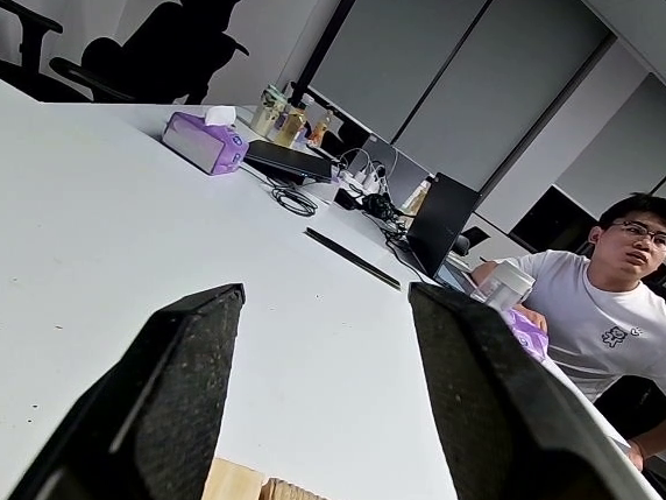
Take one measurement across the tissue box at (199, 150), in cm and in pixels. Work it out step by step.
True size ≈ 6.4 cm
Endpoints: (193, 164), (212, 126)
Apparent size = √((212 − 193)² + (164 − 126)²) = 42 px
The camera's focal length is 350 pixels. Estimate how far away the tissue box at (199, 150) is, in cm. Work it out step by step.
Depth = focal length × true size ÷ apparent size = 350 × 6.4 ÷ 42 = 53.3 cm
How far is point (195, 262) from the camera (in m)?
0.34
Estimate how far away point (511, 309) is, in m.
0.77
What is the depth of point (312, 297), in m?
0.42
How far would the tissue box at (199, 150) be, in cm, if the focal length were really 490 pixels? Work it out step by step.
Depth = focal length × true size ÷ apparent size = 490 × 6.4 ÷ 42 = 74.7 cm
